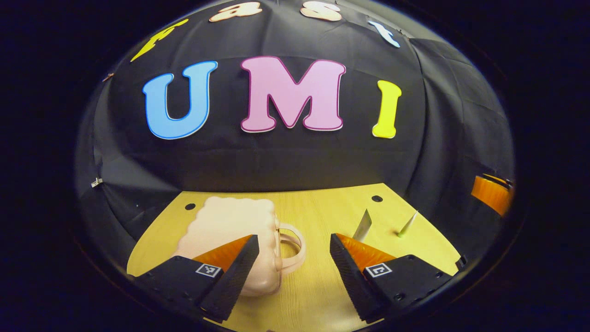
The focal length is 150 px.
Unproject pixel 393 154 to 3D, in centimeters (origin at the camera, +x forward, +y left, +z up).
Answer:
(64.6, -51.9, 8.4)

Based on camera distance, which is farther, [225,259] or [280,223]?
[280,223]

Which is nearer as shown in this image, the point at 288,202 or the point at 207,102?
the point at 207,102

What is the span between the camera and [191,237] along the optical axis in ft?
0.734

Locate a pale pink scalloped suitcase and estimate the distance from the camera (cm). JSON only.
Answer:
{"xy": [231, 226], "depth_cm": 28.4}

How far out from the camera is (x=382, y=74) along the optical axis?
415 mm

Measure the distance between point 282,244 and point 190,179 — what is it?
520 mm

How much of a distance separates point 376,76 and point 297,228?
2.386 feet

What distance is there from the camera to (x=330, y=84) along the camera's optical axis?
431mm

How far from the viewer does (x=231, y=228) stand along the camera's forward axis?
0.279 m

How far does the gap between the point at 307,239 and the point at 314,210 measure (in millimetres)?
151

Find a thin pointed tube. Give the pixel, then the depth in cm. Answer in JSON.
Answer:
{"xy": [408, 225], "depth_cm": 33.7}

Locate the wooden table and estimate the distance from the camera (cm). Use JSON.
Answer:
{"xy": [322, 207], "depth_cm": 54.9}

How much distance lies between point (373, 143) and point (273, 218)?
1.799ft

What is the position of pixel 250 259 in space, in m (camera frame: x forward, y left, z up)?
(0.108, 0.041, -0.096)

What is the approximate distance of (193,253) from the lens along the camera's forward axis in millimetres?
184

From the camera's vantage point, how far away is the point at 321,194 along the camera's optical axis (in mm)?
639

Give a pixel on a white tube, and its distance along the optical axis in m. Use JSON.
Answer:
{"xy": [362, 226], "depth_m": 0.329}

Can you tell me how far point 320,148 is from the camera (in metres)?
0.569

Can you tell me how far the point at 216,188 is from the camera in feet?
1.965

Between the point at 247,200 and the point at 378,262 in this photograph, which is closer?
the point at 378,262
